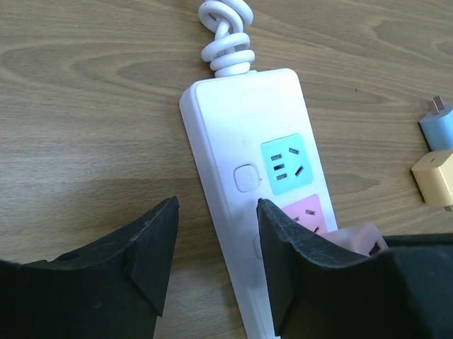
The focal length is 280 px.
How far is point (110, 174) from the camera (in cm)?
15.9
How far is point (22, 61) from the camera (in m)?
0.144
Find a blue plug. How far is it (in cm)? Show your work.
Position in the image: (436, 123)
Endpoints: (436, 97), (436, 150)
Size in the image = 150 - 97 = 53 px
True size ~ 5.6 cm
Depth = focal length * true size / size in the image = 280 * 5.6 / 53 = 29.6 cm
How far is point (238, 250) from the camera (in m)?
0.159
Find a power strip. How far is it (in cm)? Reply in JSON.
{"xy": [248, 121], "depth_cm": 16.5}
